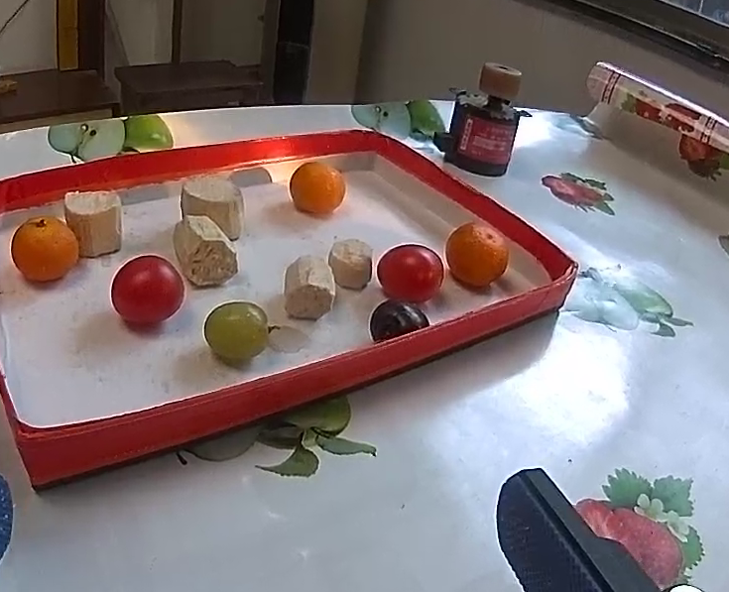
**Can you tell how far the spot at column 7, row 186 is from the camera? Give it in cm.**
30.3 cm

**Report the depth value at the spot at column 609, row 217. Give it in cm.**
49.0 cm

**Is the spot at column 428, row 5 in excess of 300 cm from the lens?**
no

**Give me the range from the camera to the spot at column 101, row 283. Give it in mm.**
287 mm

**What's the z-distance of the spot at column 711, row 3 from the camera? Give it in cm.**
133.3 cm

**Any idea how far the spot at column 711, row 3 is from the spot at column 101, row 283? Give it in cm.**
171.1 cm

